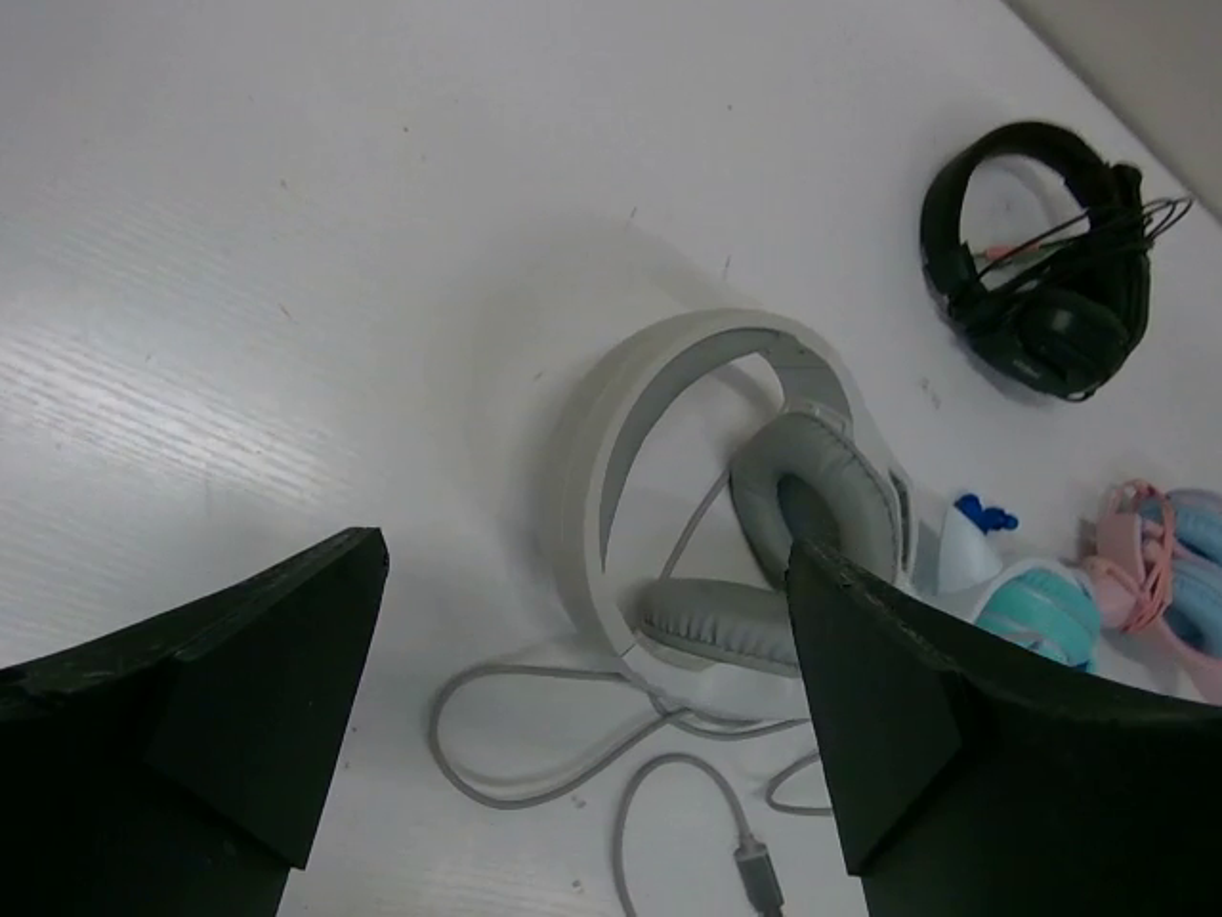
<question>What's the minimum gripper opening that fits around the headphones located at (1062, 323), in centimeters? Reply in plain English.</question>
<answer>Measured across, the headphones located at (1062, 323) comes to 16.6 centimeters.</answer>
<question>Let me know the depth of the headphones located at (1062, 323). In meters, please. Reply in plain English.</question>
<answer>Looking through the camera, the headphones located at (1062, 323) is about 0.466 meters away.</answer>
